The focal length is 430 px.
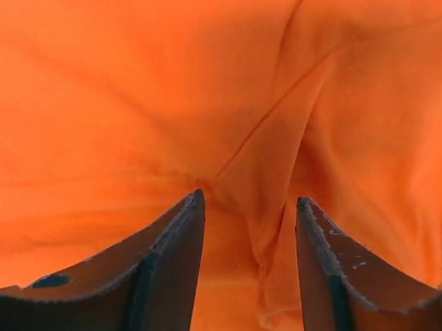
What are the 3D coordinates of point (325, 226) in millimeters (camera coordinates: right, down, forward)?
(28, 16, 113)

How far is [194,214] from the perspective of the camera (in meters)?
0.13

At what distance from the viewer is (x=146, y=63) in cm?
18.1

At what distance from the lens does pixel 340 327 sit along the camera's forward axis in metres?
0.06

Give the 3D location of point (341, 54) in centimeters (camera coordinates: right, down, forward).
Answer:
(5.2, -4.8, 18.2)

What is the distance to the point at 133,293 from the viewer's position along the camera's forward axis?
0.08 m

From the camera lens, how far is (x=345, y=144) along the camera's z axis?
194 millimetres

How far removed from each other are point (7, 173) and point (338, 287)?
151 millimetres

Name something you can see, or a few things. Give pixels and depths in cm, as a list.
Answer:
- orange cloth [114,85]: 18.3 cm

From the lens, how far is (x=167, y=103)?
0.18m

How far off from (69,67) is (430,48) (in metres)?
0.15

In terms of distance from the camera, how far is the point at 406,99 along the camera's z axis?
190 mm

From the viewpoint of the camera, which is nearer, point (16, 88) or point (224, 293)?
point (16, 88)

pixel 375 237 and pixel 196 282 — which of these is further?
pixel 375 237

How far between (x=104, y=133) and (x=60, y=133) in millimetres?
17

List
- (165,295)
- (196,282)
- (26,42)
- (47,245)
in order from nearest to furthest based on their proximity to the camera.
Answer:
(165,295), (196,282), (26,42), (47,245)

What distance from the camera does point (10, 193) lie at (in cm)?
18.2

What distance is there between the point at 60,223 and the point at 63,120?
0.152ft
